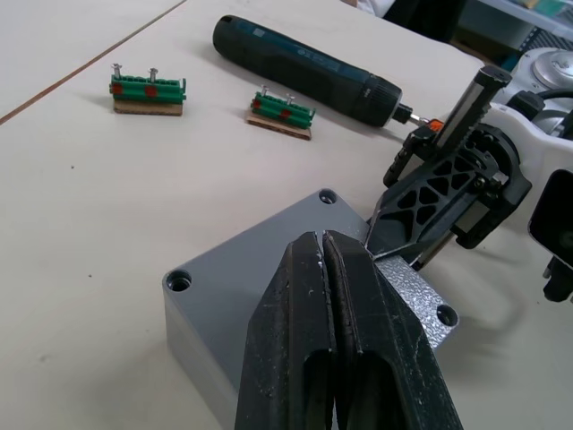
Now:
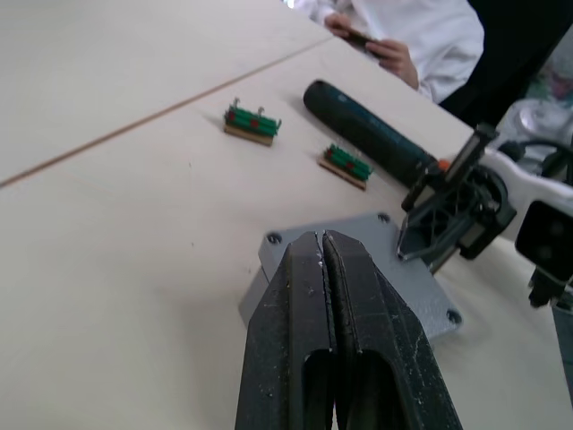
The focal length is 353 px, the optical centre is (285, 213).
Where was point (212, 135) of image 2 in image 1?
[99, 120]
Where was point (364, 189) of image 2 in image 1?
[309, 138]
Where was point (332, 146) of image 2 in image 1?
[258, 95]
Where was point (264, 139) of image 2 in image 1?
[170, 108]
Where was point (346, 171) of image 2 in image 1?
[283, 122]
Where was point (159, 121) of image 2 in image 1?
[19, 119]
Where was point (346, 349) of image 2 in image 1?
on the gripper
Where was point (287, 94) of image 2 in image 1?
[194, 43]
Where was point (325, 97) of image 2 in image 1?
[238, 35]
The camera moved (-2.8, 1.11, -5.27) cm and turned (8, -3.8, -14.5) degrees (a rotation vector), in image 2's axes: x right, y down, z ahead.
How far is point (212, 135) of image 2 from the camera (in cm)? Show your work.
In image 1: (99, 120)
Lens distortion: small
Corrected for the turn = (99, 120) rotated by (-8, 3.8, 14.5) degrees = (154, 135)
Disparity in x = 154 - 212 = -58 px
Pixels from centre = 154 - 285 = -131 px
Depth = (focal length * move right - pixels from centre * move ahead) / disparity = (353 * (-2.8) - (-131) * (-5.27)) / (-58) = (-988.4 - 690.37) / (-58) = -1678.77 / (-58) = 28.9 cm
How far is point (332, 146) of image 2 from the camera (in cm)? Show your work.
In image 1: (258, 95)
Lens distortion: small
Corrected for the turn = (258, 95) rotated by (-8, 3.8, 14.5) degrees = (305, 147)
Disparity in x = 305 - 332 = -27 px
Pixels from centre = 305 - 285 = 20 px
Depth = (focal length * move right - pixels from centre * move ahead) / disparity = (353 * (-2.8) - 20 * (-5.27)) / (-27) = (-988.4 - (-105.4)) / (-27) = -883 / (-27) = 32.7 cm
